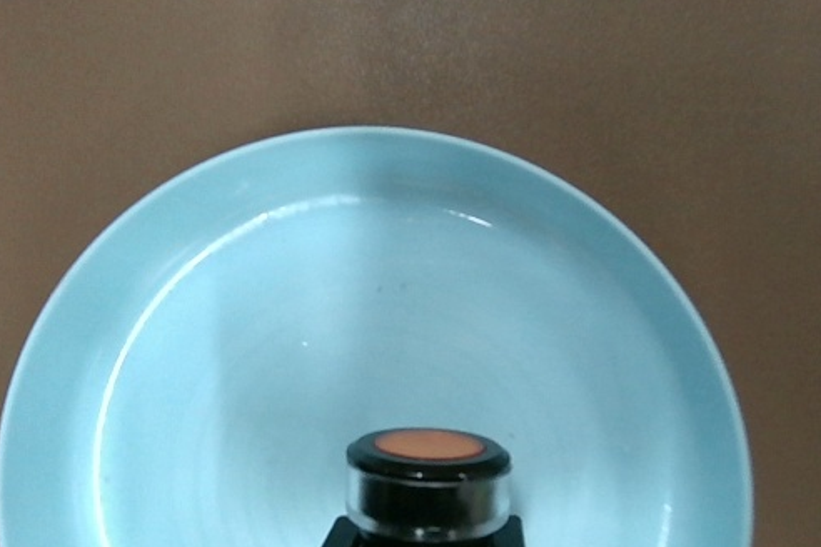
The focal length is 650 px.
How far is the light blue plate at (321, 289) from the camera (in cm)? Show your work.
Actual span ≈ 17.5 cm
Edges: (7, 399), (726, 376)
Span in the image = sqrt((726 - 7)^2 + (399 - 376)^2) = 719 px
Distance from the camera = focal length * actual span / span in the image = 650 * 17.5 / 719 = 15.8 cm
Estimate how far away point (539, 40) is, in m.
0.168
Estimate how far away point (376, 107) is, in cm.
17.0
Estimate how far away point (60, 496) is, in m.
0.168
